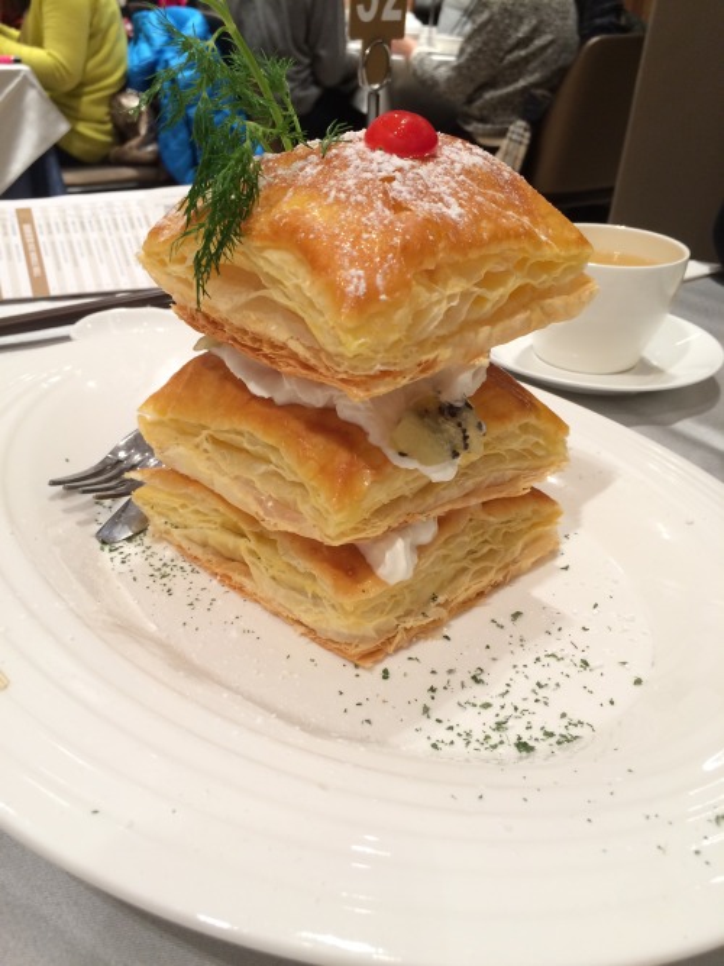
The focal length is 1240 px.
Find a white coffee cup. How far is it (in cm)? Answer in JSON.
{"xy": [617, 301], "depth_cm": 45.7}
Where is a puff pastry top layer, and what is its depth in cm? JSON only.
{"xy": [382, 267], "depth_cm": 29.9}
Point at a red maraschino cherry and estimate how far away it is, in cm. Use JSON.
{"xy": [401, 135], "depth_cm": 33.1}
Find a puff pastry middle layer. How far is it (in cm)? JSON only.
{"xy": [336, 455], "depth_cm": 32.7}
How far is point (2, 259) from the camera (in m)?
0.549
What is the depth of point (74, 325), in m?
0.490
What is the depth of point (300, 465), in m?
0.330
